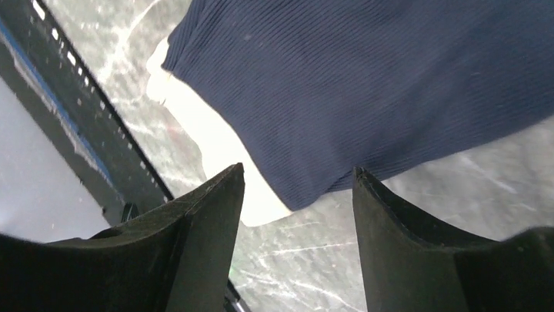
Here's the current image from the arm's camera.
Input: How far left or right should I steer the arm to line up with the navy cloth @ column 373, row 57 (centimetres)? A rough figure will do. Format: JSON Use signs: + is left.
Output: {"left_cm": -4}
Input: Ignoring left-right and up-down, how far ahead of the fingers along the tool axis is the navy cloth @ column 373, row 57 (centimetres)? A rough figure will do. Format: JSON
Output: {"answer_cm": 5}
